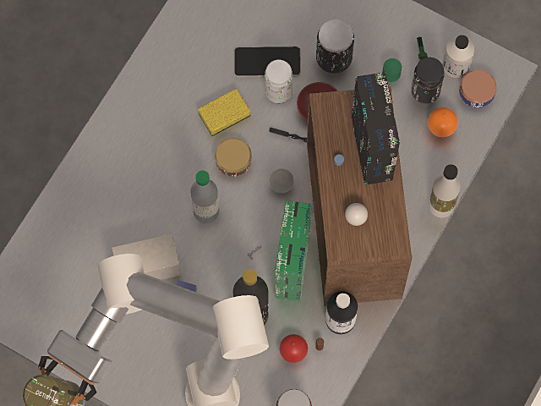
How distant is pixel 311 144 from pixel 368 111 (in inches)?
21.26

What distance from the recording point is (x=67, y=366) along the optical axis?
361.1 cm

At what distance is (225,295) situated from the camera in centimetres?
404.2

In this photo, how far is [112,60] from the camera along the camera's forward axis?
512.2 centimetres

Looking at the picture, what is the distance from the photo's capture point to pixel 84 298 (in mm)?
4040

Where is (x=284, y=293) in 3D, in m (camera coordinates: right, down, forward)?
(0.031, 0.201, 3.988)

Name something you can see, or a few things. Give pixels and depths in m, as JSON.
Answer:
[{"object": "jar", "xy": [428, 80], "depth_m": 4.076}, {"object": "can", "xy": [478, 88], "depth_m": 4.167}]

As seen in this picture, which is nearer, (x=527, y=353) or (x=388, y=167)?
(x=388, y=167)

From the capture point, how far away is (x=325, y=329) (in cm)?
401.5

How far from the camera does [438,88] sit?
4.12 meters

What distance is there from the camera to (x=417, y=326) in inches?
191.49

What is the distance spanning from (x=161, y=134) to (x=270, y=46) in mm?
335

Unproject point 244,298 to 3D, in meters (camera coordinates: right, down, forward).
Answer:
(-0.050, 0.184, 3.454)

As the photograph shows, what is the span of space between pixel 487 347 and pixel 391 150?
1.36 meters

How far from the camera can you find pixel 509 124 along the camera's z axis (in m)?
5.05

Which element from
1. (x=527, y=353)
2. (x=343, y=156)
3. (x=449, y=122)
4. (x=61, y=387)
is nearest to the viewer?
(x=61, y=387)

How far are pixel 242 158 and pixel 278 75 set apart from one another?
0.682ft

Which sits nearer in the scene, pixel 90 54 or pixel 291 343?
pixel 291 343
